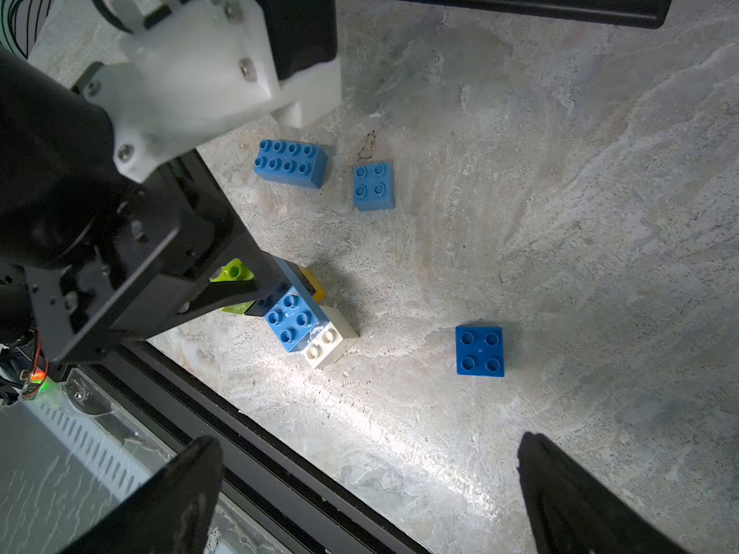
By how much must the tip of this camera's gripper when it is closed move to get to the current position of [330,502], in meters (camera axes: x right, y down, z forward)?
(-0.031, 0.121, 0.158)

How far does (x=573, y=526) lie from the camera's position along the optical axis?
7.7cm

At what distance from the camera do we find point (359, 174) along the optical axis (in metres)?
0.26

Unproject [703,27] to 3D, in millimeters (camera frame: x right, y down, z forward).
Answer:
(239, -168, 225)

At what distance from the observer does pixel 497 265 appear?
24.3cm

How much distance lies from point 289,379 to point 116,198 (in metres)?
0.20

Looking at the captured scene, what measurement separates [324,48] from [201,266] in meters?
0.10

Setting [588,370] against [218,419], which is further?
[218,419]

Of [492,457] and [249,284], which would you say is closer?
[249,284]

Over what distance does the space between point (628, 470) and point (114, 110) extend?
33.1cm

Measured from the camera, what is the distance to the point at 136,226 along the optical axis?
4.40 inches

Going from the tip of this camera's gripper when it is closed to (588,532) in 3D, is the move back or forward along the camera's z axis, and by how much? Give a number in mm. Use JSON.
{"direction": "back", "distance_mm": 26}

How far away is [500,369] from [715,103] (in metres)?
0.23

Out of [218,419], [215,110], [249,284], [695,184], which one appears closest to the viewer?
[215,110]

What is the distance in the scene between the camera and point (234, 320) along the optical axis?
29.3 cm

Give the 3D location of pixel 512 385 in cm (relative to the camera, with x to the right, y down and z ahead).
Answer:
(10.5, 7.4, 23.2)

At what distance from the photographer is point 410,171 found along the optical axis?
0.27 metres

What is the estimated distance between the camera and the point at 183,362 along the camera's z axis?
0.989 feet

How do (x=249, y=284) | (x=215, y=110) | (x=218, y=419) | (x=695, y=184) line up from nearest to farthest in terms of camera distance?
(x=215, y=110), (x=249, y=284), (x=695, y=184), (x=218, y=419)

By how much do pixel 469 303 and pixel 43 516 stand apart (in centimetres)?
47.9

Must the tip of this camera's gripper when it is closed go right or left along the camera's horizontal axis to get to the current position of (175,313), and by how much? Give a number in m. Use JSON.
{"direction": "left", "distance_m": 0.088}

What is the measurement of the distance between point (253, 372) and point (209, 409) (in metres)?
0.06

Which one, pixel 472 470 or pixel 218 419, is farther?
pixel 218 419

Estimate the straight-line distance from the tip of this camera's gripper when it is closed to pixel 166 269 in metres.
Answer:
0.10

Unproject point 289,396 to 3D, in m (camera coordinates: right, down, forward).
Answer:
(-0.070, 0.097, 0.272)

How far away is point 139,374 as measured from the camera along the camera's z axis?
31.4 cm

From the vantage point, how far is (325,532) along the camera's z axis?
0.823 ft
